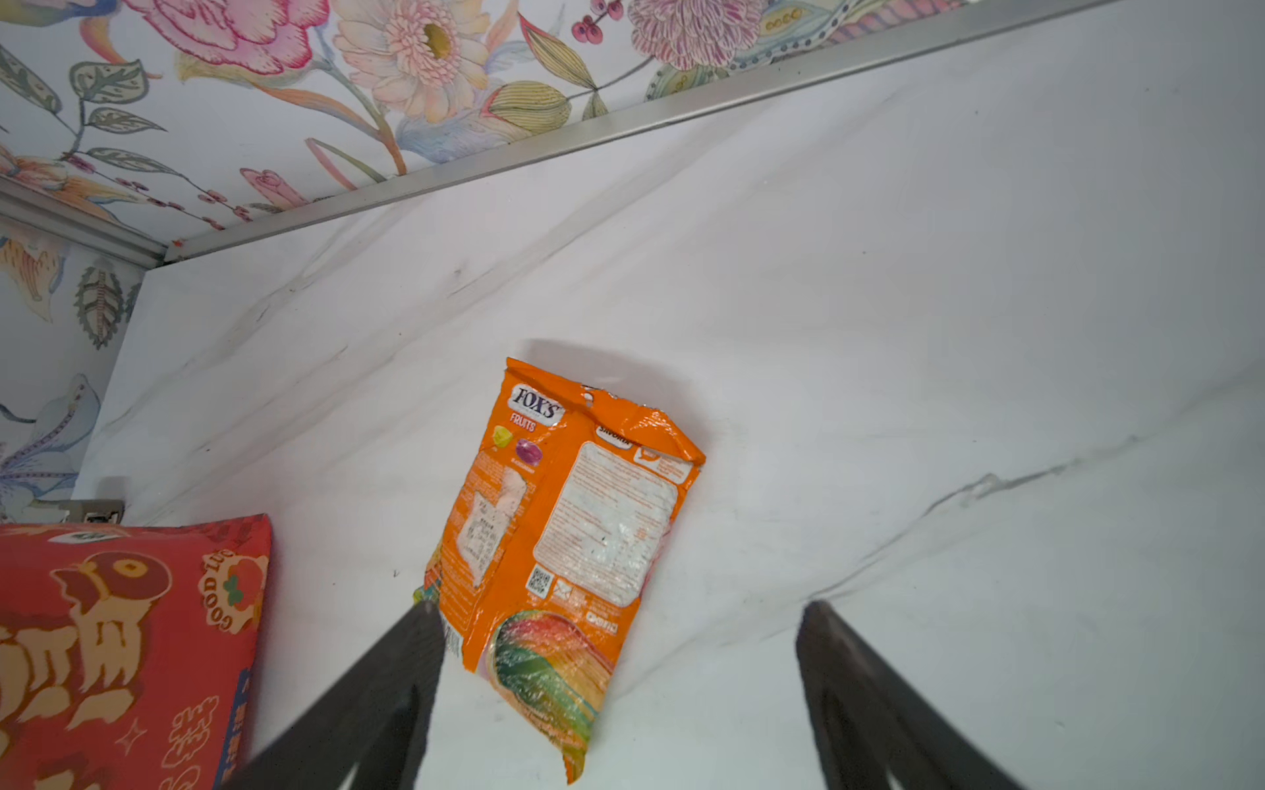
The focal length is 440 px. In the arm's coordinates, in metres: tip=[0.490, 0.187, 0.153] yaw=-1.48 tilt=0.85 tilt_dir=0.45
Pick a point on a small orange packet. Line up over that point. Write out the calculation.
Small orange packet: at (586, 467)
Going straight down, the gripper lands at: (726, 578)
Offset right in the image ≈ -0.064 m
Offset up in the image ≈ 0.050 m
Image right, in the arm's axes = (cos(yaw), sin(yaw)) = (cos(-1.48), sin(-1.48)) = (0.091, -0.996)
Image up, in the arm's axes = (-sin(yaw), cos(yaw)) = (0.996, 0.091)
Move = offset right · image right + offset up · image up = -0.064 · (0.091, -0.996) + 0.050 · (0.996, 0.091) = (0.044, 0.068) m
Goal = tip + move = (0.490, 0.187) + (0.044, 0.068) = (0.534, 0.255) m
Distance to move = √(0.044² + 0.068²) = 0.081 m
Lined up before moving (within 0.02 m)? 0.081 ≥ 0.02, so no
